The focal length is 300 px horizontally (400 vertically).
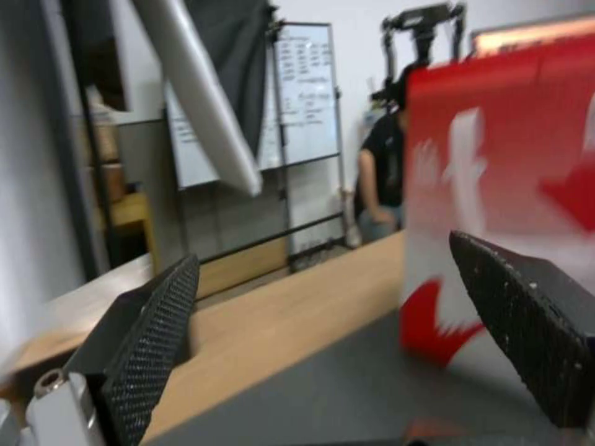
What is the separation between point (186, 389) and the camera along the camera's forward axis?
1.526ft

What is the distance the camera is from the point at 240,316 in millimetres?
625

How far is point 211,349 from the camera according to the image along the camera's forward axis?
546 millimetres

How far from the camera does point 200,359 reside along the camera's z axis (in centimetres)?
52.4

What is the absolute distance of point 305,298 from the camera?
645 mm

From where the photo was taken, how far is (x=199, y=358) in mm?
527

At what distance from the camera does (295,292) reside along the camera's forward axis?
0.669 m
